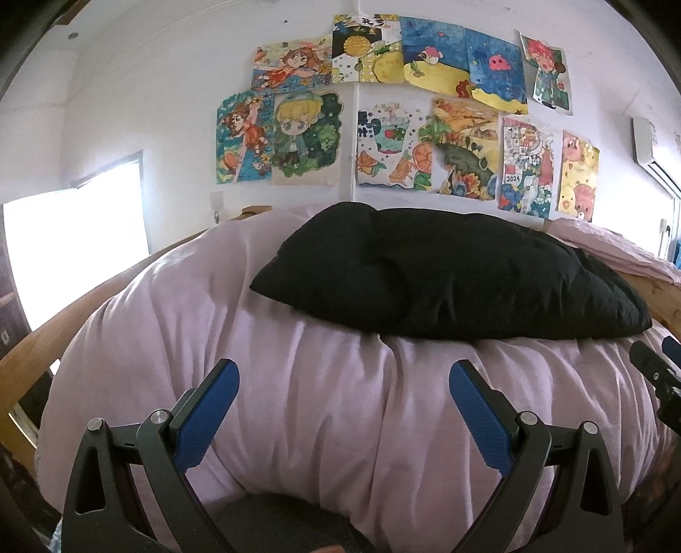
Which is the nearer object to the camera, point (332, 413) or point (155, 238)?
point (332, 413)

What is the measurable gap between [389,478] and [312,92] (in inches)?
38.79

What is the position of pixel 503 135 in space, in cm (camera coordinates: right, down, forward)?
(56.9, -53.7, 69.2)

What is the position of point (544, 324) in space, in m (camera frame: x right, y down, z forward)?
(0.195, 0.038, 0.198)

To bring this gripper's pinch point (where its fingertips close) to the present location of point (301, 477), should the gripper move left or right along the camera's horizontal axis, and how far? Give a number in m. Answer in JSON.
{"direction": "left", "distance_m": 0.028}

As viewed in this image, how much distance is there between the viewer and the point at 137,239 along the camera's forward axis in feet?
3.23

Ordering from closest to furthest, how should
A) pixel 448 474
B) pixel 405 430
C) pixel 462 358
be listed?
pixel 448 474 → pixel 405 430 → pixel 462 358

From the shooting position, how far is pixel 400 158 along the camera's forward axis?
2.557 feet

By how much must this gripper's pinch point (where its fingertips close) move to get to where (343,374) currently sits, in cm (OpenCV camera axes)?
(0.0, 3.2, 5.9)

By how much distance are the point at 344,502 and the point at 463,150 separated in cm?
95.2

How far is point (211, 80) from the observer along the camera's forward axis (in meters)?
0.70

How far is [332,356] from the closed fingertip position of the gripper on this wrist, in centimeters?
7.7

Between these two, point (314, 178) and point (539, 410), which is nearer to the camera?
point (539, 410)

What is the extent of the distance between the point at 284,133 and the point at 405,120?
0.42 m

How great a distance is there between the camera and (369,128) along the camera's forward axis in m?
0.75

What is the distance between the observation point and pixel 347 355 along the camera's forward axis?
20.5 cm

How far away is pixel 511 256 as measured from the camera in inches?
8.32

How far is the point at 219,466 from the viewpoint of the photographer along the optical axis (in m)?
0.14

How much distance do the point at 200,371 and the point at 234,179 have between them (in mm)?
876

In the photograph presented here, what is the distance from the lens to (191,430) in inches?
2.55

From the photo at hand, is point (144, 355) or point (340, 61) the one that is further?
point (340, 61)

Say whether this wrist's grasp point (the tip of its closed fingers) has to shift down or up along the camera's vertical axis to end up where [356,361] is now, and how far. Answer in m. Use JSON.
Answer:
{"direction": "down", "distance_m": 0.025}

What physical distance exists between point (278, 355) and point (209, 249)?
0.20m

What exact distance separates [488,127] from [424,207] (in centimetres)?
39.8

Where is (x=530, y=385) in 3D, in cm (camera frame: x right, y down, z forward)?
(15.0, 8.1, 16.0)

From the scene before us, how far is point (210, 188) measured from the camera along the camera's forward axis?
885mm

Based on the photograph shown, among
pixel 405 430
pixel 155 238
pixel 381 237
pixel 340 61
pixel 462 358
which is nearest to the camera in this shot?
pixel 405 430
